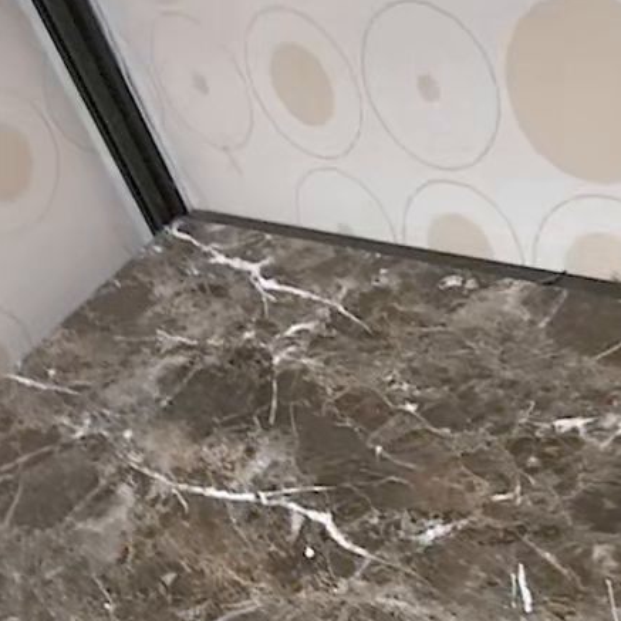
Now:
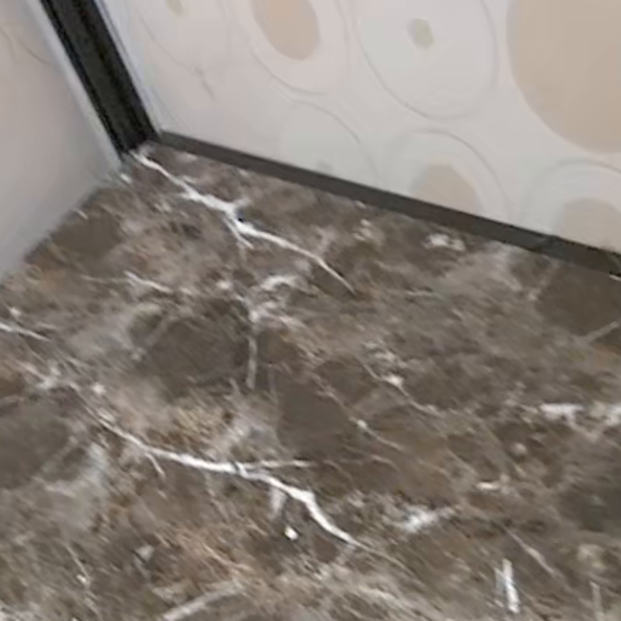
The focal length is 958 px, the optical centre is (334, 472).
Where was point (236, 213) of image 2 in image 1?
[261, 272]
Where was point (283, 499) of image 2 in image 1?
[302, 522]
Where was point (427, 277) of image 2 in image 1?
[441, 314]
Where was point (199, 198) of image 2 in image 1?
[226, 261]
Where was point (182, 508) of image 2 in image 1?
[205, 535]
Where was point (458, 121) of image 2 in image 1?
[467, 169]
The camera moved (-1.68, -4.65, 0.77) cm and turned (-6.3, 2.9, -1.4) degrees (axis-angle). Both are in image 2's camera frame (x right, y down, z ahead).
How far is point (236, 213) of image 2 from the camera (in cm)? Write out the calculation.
In image 1: (261, 272)
Lens distortion: small, but non-square pixels can throw off triangulation
Estimated depth: about 68.1 cm
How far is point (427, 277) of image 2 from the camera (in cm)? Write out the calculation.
In image 1: (441, 314)
Lens distortion: small, but non-square pixels can throw off triangulation
Estimated depth: about 58.1 cm
